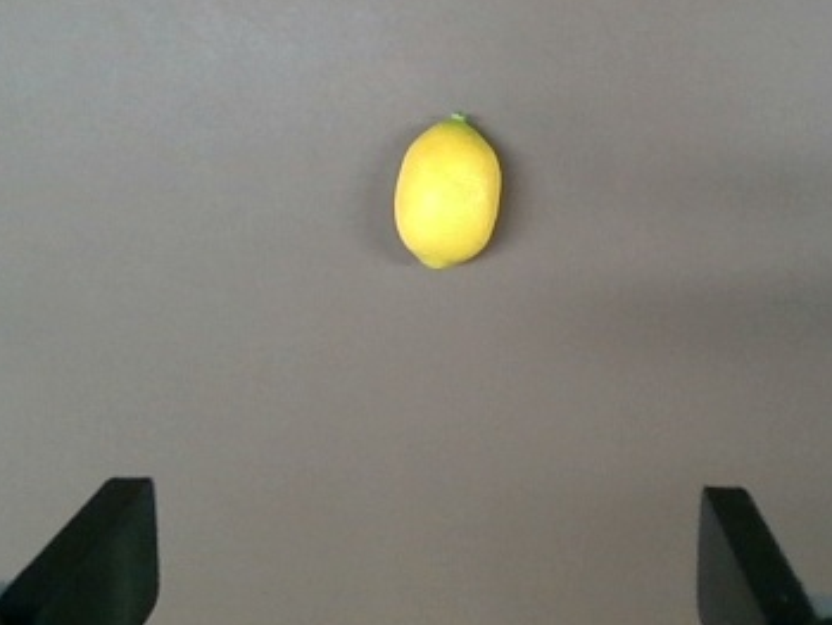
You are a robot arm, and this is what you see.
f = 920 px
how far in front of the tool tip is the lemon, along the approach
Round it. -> 37 cm
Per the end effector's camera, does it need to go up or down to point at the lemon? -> up
